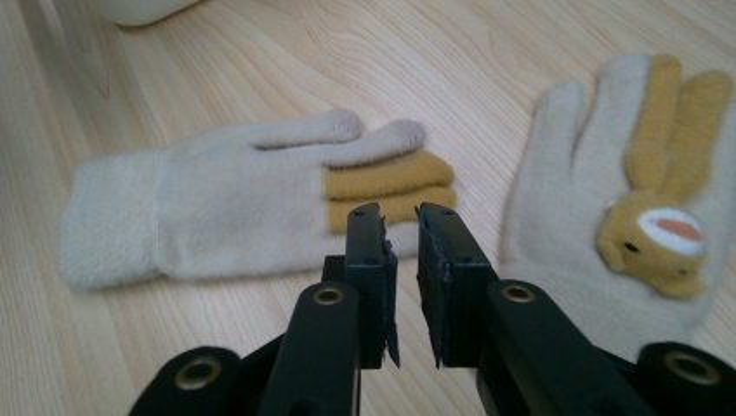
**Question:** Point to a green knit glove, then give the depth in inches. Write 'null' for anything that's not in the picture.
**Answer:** null

**Question:** Roughly how far is the point at column 44, row 45 from the animal-face glove at pixel column 637, row 189 in the actual scene, in inches? Use a full sentence. Write 'null' for anything that's not in the picture.
**Answer:** Measured in 3D, the distance from the point at column 44, row 45 to the animal-face glove at pixel column 637, row 189 is 15.4 in.

